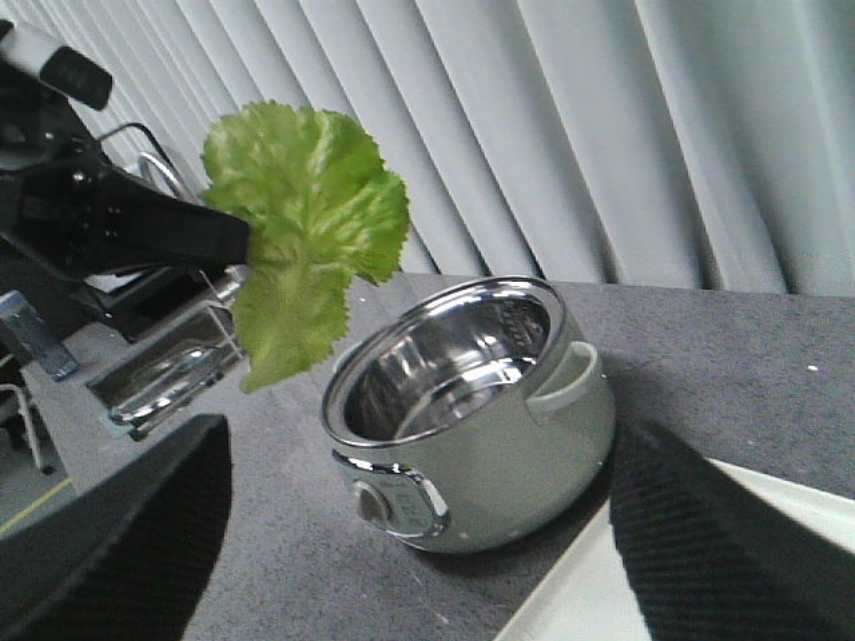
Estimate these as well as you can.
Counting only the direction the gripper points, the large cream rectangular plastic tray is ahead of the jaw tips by 255 millimeters.
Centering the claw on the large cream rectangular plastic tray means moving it 111 millimeters to the right and 293 millimeters down.
